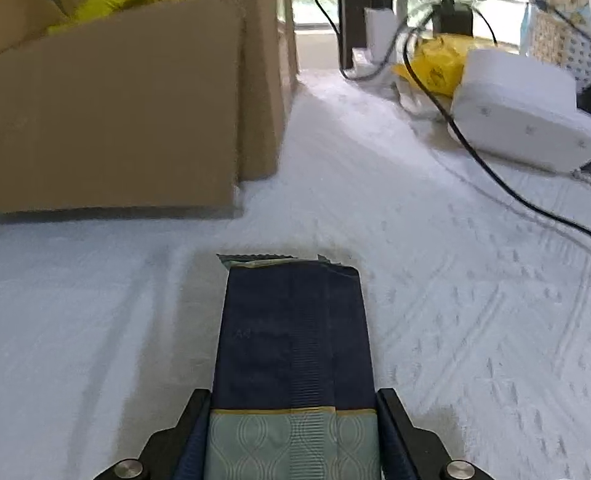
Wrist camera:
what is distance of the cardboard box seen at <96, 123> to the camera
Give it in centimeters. 18.3
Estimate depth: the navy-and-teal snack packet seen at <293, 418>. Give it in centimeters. 9.8
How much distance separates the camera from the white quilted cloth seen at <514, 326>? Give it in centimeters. 15.4
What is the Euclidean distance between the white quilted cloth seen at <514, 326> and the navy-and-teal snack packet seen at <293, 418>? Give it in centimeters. 11.9
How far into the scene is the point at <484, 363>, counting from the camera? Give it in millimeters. 143
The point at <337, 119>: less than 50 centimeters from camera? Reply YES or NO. YES.
